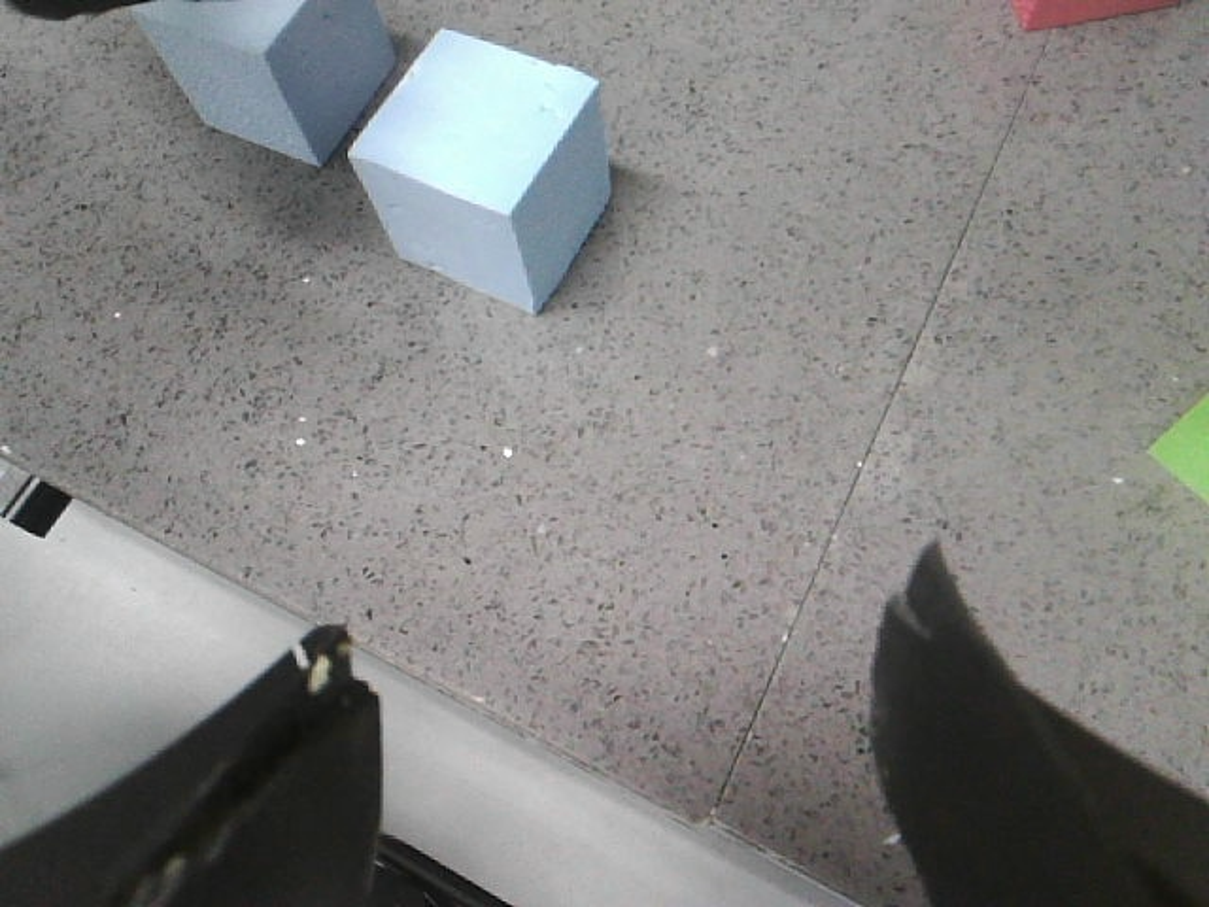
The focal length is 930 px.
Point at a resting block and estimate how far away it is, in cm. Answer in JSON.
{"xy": [480, 161], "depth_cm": 29.4}
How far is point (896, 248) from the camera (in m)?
0.338
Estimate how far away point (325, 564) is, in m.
0.307
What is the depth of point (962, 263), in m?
0.333
